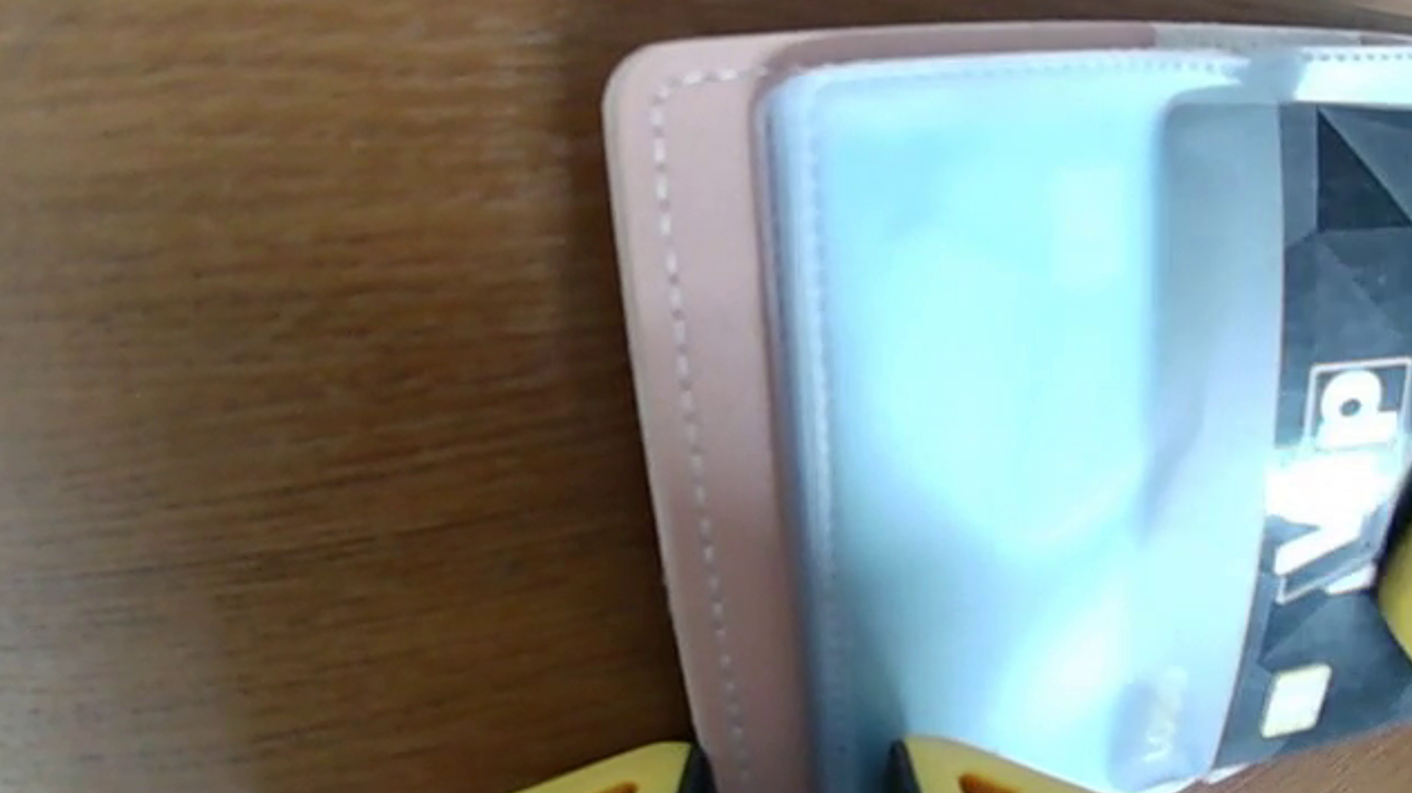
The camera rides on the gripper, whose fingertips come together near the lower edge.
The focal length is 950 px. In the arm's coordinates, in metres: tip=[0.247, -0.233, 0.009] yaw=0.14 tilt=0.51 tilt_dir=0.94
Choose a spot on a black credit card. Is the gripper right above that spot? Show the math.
Black credit card: pixel (1366, 331)
Where the gripper would land: (836, 759)
Offset right in the image ≈ 0.057 m
Offset up in the image ≈ 0.045 m
Image right, in the arm's axes = (cos(yaw), sin(yaw)) = (cos(0.14), sin(0.14)) = (0.990, 0.140)
Image up, in the arm's axes = (-sin(yaw), cos(yaw)) = (-0.140, 0.990)
Move = offset right × image right + offset up × image up = 0.057 × (0.990, 0.140) + 0.045 × (-0.140, 0.990) = (0.050, 0.053) m
Target = tip + move = (0.247, -0.233) + (0.050, 0.053) = (0.297, -0.180) m
Distance to move = √(0.050² + 0.053²) = 0.073 m
Lined up (within 0.02 m)? 0.073 ≥ 0.02, so no
